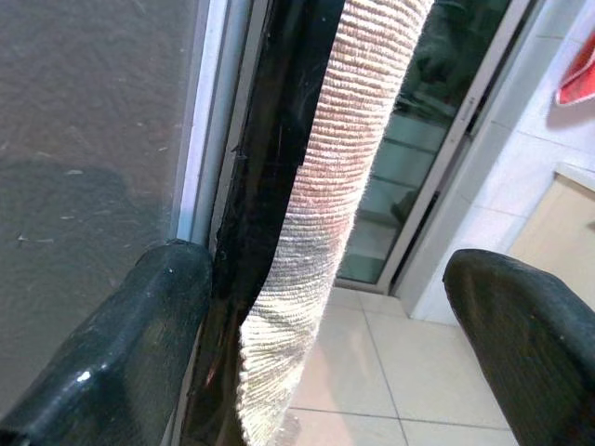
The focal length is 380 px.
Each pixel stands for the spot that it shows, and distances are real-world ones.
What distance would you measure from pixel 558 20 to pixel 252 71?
4.515ft

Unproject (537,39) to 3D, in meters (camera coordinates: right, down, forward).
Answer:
(0.717, -0.565, 1.135)

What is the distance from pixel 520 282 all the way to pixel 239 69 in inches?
2.78

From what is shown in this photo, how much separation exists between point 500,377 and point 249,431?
0.226ft

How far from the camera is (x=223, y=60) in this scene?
77mm

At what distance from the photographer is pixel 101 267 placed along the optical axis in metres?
0.100

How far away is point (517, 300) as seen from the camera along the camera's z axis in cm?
7.1

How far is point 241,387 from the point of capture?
10.0 cm

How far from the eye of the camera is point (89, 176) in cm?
8.8

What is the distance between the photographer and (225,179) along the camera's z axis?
3.44 inches

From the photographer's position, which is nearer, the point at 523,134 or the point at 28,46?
the point at 28,46

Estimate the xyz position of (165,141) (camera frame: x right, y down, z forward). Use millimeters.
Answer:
(-31, -19, 86)

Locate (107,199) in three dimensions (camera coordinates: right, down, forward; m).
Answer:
(-0.048, -0.006, 0.093)

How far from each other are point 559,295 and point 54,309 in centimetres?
12.1

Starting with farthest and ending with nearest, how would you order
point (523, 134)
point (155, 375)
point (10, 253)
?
point (523, 134) → point (10, 253) → point (155, 375)

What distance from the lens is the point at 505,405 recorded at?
7.7 centimetres

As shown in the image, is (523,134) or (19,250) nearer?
(19,250)

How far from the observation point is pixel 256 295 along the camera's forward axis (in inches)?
3.59

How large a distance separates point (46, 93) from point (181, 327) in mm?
56

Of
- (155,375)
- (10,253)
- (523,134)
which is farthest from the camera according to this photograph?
(523,134)

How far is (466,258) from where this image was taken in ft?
0.305

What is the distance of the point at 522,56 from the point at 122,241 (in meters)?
1.409

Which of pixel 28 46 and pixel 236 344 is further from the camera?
pixel 236 344
